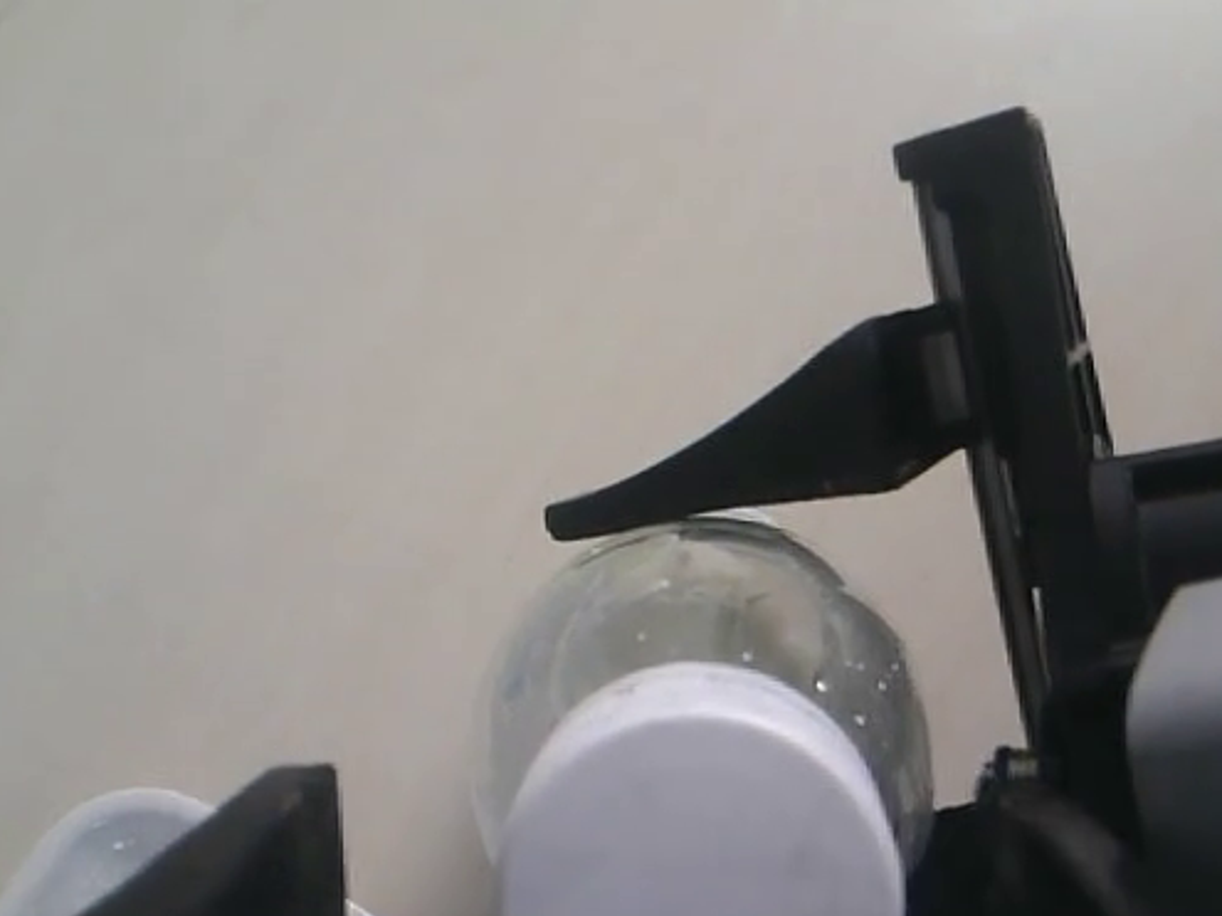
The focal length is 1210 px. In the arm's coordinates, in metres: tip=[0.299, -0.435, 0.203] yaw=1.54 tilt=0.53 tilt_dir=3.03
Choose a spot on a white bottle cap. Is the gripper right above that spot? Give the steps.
White bottle cap: at (702, 880)
Going straight down, the gripper lands at: (671, 862)
Offset right in the picture ~ 0.002 m
Offset up in the picture ~ -0.001 m
Picture right, in the arm's axes = (cos(yaw), sin(yaw)) = (cos(1.54), sin(1.54)) = (0.031, 1.000)
Picture up, in the arm's axes = (-sin(yaw), cos(yaw)) = (-1.000, 0.031)
Move = offset right * picture right + offset up * picture up = 0.002 * (0.031, 1.000) + (-0.001) * (-1.000, 0.031) = (0.001, 0.002) m
Target = tip + move = (0.299, -0.435) + (0.001, 0.002) = (0.300, -0.433) m
Length of the move = sqrt(0.001**2 + 0.002**2) = 0.002 m
Lined up (within 0.02 m)? 0.002 < 0.02, so yes
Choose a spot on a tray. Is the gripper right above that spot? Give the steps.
Tray: at (104, 838)
Going straight down, the gripper lands at: (671, 862)
Offset right in the picture ~ -0.139 m
Offset up in the picture ~ -0.014 m
Picture right, in the arm's axes = (cos(yaw), sin(yaw)) = (cos(1.54), sin(1.54)) = (0.031, 1.000)
Picture up, in the arm's axes = (-sin(yaw), cos(yaw)) = (-1.000, 0.031)
Move = offset right * picture right + offset up * picture up = -0.139 * (0.031, 1.000) + (-0.014) * (-1.000, 0.031) = (0.010, -0.139) m
Target = tip + move = (0.299, -0.435) + (0.010, -0.139) = (0.309, -0.574) m
Length of the move = sqrt(0.010**2 + (-0.139)**2) = 0.139 m
Lined up (within 0.02 m)? 0.139 >= 0.02, so no
